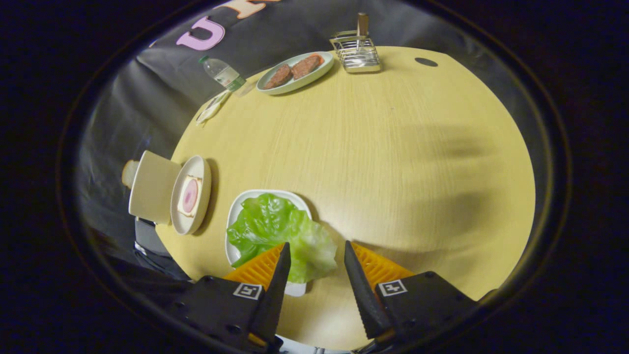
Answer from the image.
depth of the spot at <327, 132> relative to the spot at <397, 128>, how much more
Round it.
4 cm.

What's the depth of the spot at <440, 264> in this frame? Round it.
11 cm.

Does the spot at <377, 213> fall at a range of less than 7 cm from the camera?
Nope.

Which of the spot at <355, 197> and the spot at <211, 256> is at the front, depth-wise?
The spot at <355, 197>.

Let me know the depth of the spot at <279, 144>. Round it.
25 cm.

